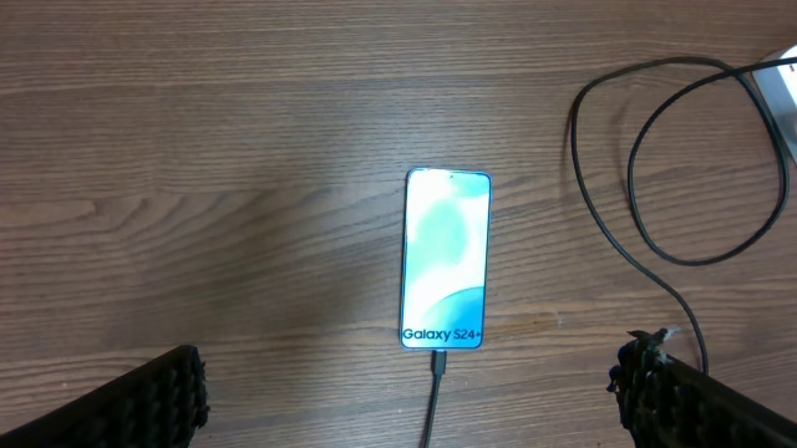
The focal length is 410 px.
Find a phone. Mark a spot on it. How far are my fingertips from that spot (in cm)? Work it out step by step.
Where the fingertips would meet: pixel (395, 367), depth ≈ 9.5 cm
Phone: pixel (450, 194), depth ≈ 35.3 cm
Forward = object depth - fingertip depth = 35.3 - 9.5 = 25.8 cm
Right of the fingertips ≈ 4.5 cm
Down from the fingertips ≈ -6.0 cm
Distance = √(forward² + right² + down²) = √(25.8² + 4.5² + (-6.0)²) = 26.9 cm
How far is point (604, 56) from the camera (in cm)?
38.1
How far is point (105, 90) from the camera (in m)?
0.32
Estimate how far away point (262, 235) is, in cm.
33.9
